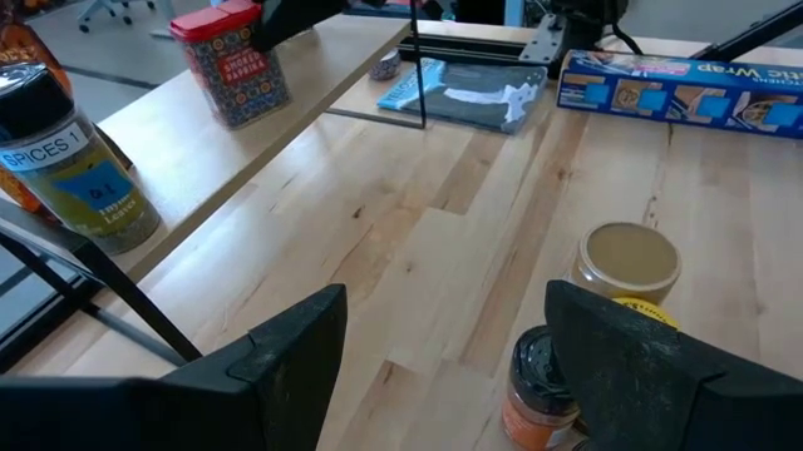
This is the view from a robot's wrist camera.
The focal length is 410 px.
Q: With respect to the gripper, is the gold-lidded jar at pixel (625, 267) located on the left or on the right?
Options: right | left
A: right
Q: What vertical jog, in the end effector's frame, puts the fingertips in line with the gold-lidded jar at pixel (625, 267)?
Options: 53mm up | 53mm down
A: 53mm down
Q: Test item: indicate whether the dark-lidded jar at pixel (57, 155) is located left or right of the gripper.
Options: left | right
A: left
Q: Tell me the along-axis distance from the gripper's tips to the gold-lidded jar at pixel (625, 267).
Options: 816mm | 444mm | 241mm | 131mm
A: 131mm
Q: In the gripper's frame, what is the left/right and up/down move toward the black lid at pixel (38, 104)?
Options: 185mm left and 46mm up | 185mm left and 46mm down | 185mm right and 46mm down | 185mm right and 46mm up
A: 185mm left and 46mm up
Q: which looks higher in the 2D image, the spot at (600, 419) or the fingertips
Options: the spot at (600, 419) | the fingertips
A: the fingertips
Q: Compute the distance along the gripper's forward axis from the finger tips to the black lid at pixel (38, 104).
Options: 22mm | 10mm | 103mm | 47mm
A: 103mm
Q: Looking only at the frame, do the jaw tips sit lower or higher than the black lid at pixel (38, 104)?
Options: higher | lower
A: lower
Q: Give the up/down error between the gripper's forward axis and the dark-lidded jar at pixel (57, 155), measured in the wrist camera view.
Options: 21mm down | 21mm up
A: 21mm up
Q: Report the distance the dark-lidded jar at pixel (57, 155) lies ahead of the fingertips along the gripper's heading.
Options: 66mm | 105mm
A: 105mm
